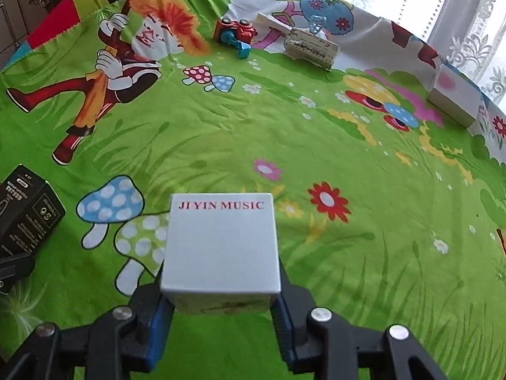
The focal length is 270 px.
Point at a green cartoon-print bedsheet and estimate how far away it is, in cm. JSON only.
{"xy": [413, 219], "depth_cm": 19.9}
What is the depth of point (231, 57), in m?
0.315
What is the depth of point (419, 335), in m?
0.143
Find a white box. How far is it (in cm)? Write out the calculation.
Location: (222, 259)
Endpoints: (165, 253), (277, 253)
Span in the image = 277 - 165 = 112 px
True span ≈ 3.8 cm
Depth = focal length * true span / span in the image = 270 * 3.8 / 112 = 9.2 cm
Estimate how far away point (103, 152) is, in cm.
21.8
